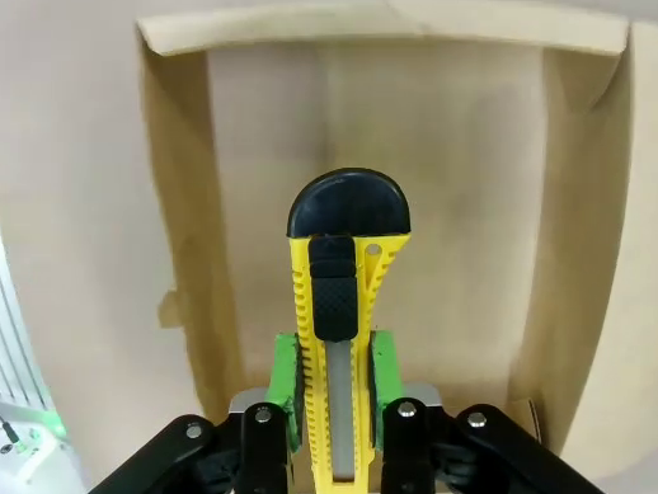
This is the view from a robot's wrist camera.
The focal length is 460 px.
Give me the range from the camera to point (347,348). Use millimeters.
roughly 140 millimeters

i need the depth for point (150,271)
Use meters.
roughly 0.272 meters

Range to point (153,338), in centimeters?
roughly 29.0 centimeters

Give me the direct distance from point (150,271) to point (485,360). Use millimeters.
roughly 220 millimeters

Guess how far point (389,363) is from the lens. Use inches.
roughly 5.0 inches

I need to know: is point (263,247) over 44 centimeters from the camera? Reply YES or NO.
NO

